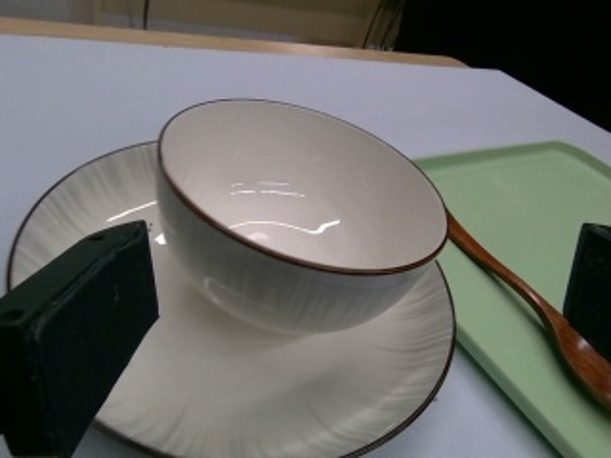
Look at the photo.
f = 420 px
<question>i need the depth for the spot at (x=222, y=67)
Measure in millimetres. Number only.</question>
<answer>401</answer>
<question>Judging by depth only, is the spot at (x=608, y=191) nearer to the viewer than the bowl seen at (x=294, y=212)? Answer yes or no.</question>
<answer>no</answer>
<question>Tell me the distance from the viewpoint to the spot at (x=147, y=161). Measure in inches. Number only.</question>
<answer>8.5</answer>
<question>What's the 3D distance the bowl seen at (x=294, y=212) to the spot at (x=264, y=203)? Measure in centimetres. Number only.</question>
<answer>1.6</answer>
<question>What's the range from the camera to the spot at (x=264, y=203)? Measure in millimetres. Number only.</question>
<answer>206</answer>
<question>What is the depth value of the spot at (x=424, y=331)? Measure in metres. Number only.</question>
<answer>0.184</answer>
